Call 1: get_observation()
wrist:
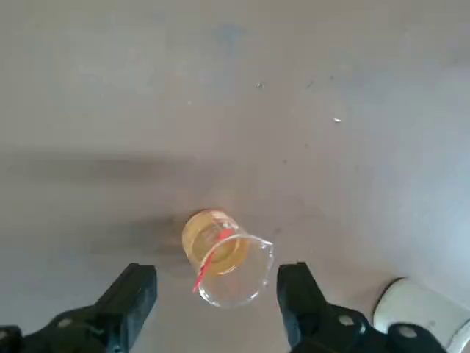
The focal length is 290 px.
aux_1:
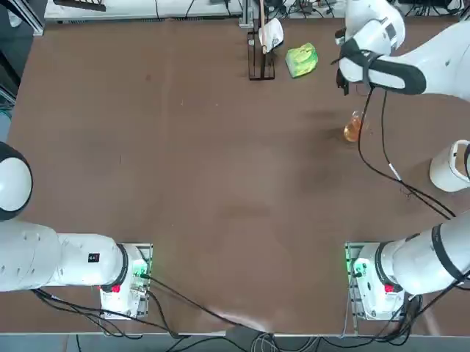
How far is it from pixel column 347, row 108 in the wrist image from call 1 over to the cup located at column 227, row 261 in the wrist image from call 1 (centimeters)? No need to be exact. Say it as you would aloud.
Twenty-six centimetres.
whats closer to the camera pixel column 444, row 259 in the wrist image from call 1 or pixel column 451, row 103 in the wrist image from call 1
Pixel column 451, row 103 in the wrist image from call 1.
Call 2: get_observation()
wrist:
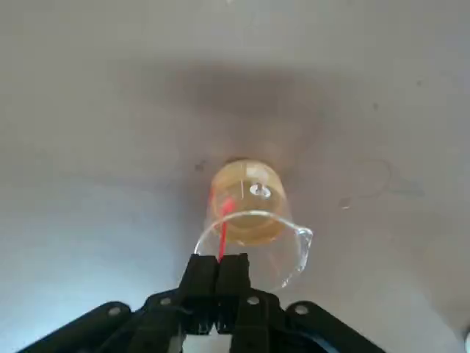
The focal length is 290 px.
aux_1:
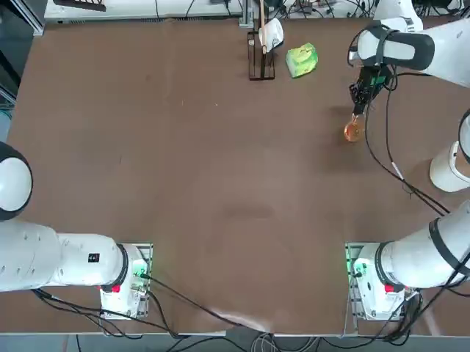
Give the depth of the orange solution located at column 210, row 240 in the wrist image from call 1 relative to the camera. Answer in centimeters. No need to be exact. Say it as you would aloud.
Twenty-nine centimetres.
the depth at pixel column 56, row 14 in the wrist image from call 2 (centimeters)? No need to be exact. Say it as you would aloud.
Twenty-one centimetres.
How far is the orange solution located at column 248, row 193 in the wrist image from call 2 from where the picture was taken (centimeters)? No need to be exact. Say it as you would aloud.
Twenty-one centimetres.
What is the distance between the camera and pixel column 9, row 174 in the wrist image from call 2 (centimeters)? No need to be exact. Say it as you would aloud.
Twenty-seven centimetres.
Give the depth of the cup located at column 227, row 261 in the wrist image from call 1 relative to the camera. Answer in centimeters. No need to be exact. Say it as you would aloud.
Thirty-three centimetres.
